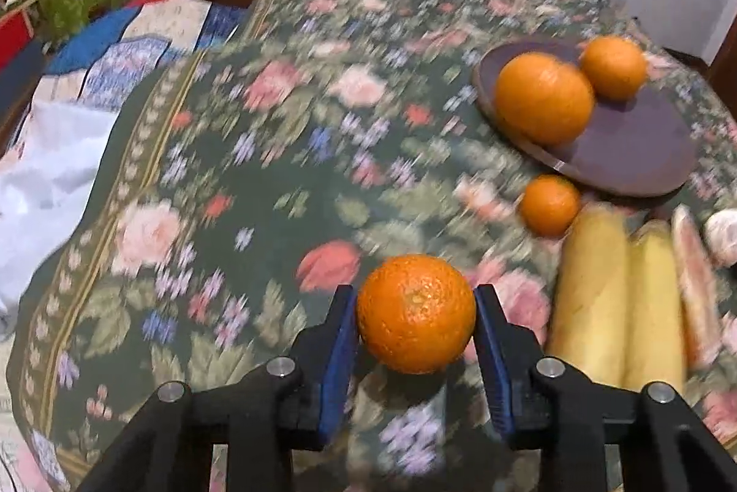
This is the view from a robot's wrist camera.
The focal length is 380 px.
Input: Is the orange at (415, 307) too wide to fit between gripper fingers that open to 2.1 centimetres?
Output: Yes
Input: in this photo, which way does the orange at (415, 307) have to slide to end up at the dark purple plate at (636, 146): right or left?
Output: right
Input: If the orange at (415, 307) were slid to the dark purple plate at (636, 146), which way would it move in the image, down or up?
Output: up
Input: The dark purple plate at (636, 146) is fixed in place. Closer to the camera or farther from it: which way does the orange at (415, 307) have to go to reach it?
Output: farther
